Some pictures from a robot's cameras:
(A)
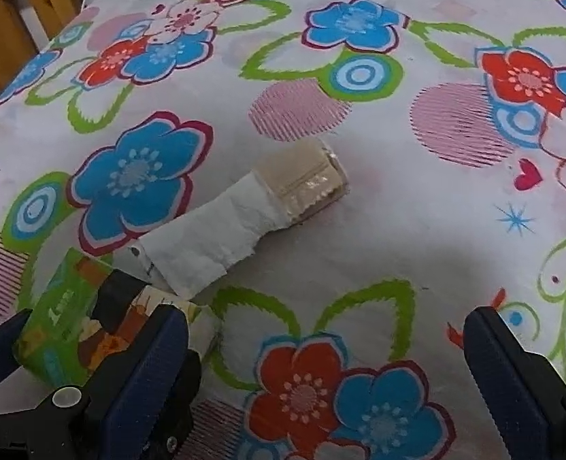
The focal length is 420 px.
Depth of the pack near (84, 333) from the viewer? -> 13.4 centimetres
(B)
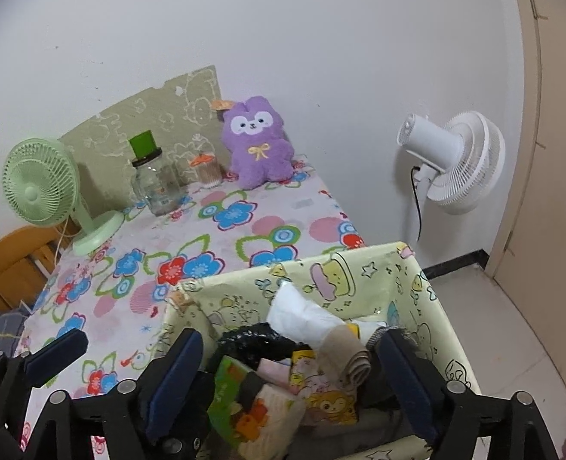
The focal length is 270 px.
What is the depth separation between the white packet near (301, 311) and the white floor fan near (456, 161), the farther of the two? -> 35.2 centimetres
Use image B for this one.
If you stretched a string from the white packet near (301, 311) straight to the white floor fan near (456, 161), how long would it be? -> 58.2 centimetres
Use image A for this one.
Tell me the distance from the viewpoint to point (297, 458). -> 12.1 centimetres
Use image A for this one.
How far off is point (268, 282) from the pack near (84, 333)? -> 7.3 centimetres
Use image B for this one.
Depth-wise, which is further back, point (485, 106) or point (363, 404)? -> point (485, 106)
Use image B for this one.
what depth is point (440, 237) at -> 94.7 centimetres
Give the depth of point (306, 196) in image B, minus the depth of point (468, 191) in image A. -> 31.4 centimetres
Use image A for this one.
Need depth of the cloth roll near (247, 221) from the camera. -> 16.0 centimetres
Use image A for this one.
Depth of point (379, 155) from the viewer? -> 18.6 centimetres
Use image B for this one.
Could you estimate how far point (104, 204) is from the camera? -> 64.4 centimetres
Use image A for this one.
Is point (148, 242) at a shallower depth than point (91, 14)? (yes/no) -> yes
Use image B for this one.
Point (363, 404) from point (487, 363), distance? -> 103.2 centimetres
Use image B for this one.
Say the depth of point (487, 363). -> 71.5 centimetres
